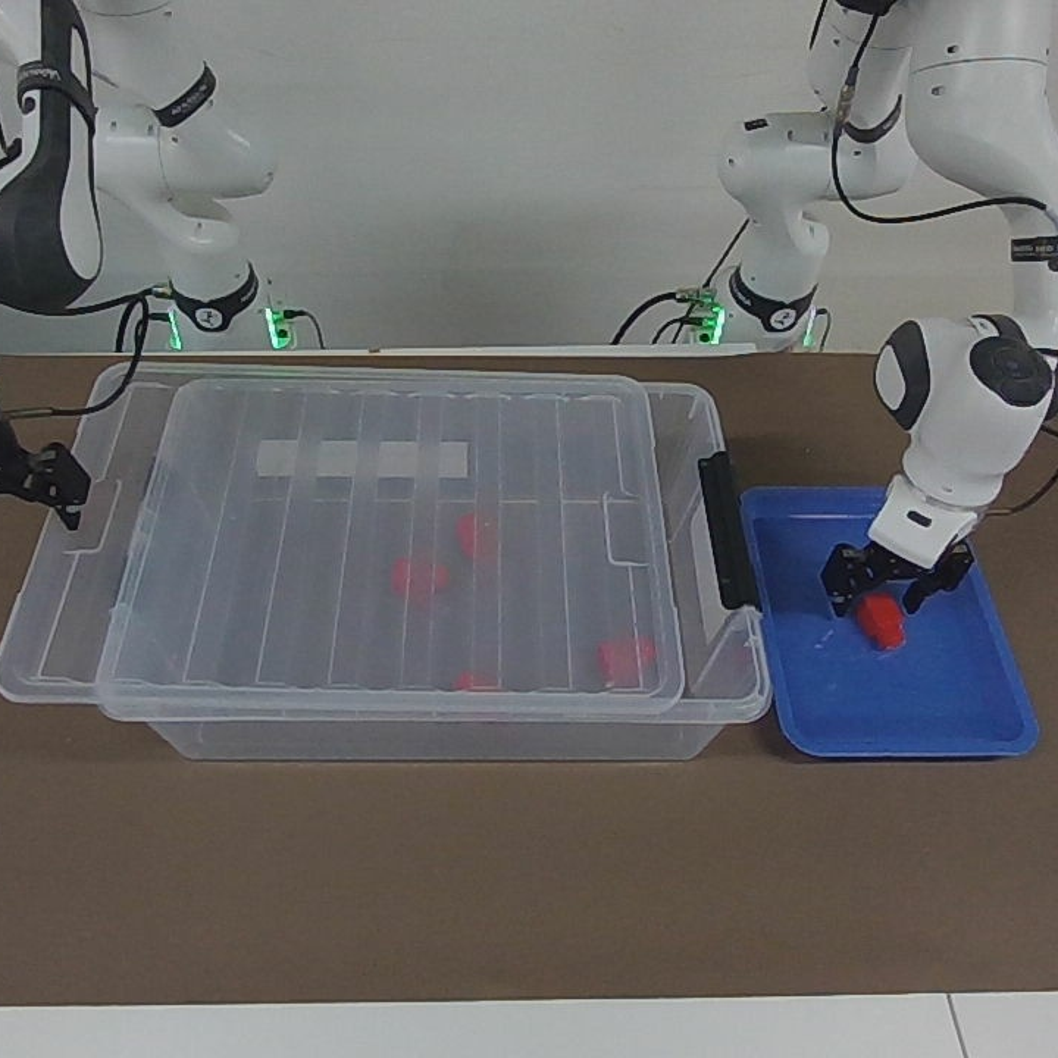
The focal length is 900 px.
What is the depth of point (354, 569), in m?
0.832
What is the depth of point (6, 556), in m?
1.041
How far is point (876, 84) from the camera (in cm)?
100.2
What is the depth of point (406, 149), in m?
1.669
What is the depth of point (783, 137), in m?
1.107
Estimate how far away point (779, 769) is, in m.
0.912
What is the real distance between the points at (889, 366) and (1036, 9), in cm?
30.2
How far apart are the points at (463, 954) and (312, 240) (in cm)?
144.5
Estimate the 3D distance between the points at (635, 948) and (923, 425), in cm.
53.5
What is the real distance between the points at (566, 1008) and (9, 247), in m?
0.746
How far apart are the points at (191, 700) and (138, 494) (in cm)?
23.6
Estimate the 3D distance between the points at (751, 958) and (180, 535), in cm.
64.9
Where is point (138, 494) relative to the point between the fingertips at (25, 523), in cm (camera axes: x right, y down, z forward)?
9.9, -2.9, 2.1
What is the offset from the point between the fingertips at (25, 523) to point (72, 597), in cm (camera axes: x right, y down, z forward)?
7.0, 6.6, -5.4
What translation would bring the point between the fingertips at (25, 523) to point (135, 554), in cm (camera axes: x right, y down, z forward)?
11.1, 2.9, -1.6
